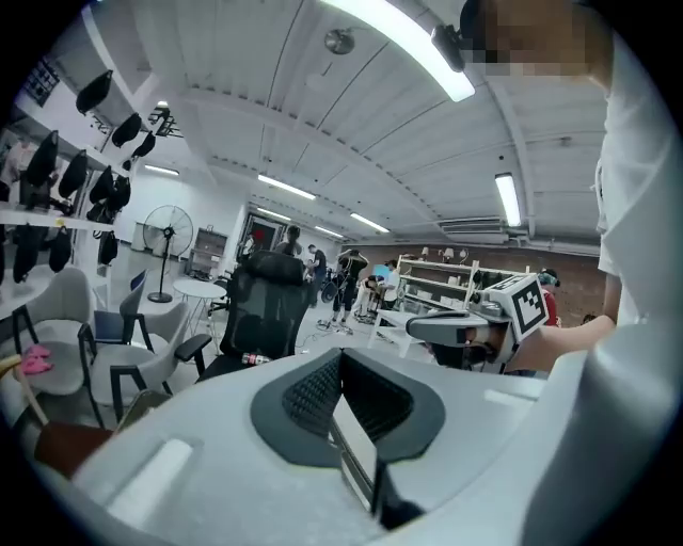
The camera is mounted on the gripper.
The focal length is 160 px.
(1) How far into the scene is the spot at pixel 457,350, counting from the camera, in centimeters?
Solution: It's roughly 19.7 cm from the lens.
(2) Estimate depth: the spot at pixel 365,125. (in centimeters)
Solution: Roughly 154.6 cm.
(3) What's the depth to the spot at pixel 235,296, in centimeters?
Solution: That's 86.9 cm.
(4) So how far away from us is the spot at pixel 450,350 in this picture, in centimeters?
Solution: The camera is 20.1 cm from the spot at pixel 450,350.
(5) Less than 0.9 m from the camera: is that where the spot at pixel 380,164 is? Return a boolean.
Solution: False
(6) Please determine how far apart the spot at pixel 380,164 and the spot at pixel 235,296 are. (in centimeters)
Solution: I get 260.1 cm.
